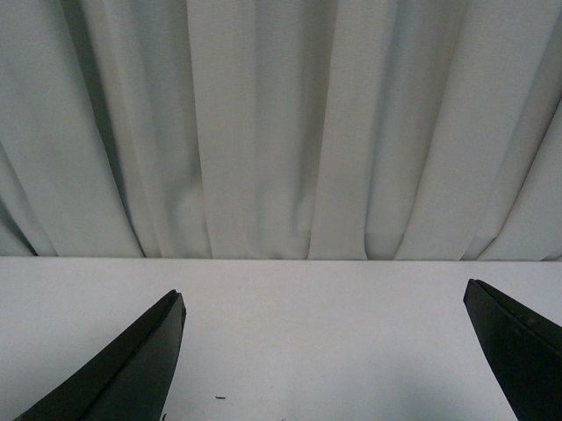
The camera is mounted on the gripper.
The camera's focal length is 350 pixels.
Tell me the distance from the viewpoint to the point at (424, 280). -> I'd say 0.491 m.
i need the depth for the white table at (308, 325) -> It's about 0.424 m away.
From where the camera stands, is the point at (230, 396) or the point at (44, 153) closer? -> The point at (230, 396) is nearer.
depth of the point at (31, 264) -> The depth is 0.521 m.
